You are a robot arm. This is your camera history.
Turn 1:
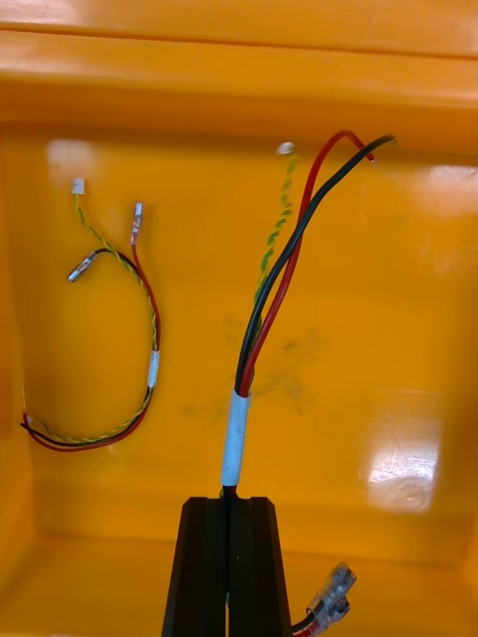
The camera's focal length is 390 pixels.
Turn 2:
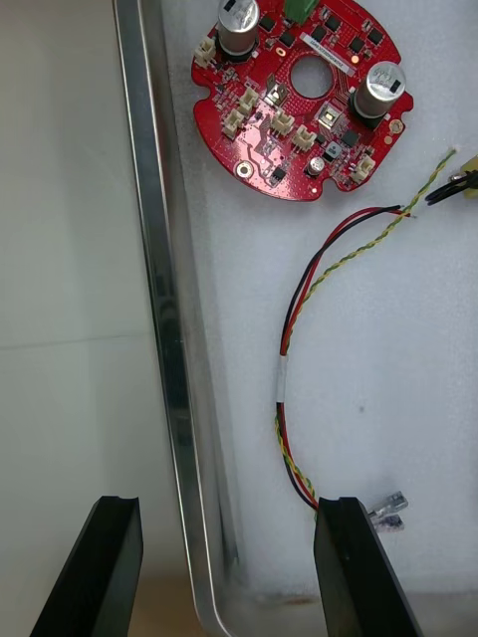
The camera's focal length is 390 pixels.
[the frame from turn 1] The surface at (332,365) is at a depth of 0.233 meters.
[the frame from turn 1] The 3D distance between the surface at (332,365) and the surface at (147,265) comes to 0.121 meters.
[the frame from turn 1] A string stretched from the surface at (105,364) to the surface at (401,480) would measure 0.204 meters.
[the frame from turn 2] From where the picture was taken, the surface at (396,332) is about 0.188 meters away.
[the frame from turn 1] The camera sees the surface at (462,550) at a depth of 0.271 meters.
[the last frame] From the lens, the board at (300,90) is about 0.167 meters away.
